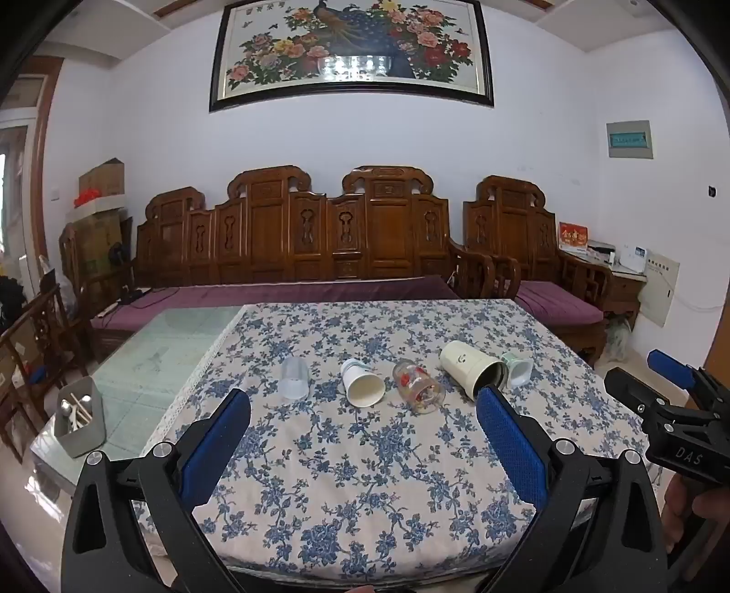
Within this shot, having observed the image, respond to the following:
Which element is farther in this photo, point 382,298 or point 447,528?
point 382,298

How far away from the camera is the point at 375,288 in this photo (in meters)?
1.398

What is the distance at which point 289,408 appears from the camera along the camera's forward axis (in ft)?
1.590

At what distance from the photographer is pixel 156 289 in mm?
1480

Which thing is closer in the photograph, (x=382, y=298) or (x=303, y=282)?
(x=382, y=298)

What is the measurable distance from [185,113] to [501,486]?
2.324 meters

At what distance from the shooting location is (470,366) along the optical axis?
1.593 feet

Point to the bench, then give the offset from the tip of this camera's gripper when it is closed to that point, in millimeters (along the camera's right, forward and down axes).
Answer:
(304, 295), offset (-292, 1211, -107)

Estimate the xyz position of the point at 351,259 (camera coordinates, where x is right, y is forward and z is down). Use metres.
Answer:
(-0.077, 1.557, -0.283)

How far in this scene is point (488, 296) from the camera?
1.063 meters

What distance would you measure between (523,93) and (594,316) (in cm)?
152.3

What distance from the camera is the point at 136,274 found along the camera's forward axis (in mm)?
1515

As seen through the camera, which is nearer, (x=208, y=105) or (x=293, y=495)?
(x=293, y=495)

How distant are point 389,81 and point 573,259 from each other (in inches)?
60.99

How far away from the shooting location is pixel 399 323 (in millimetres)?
807

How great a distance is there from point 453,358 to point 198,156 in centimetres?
187.4

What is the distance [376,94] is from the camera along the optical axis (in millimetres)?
1299

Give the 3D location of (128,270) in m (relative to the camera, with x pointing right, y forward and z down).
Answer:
(-1.643, 1.422, -0.274)
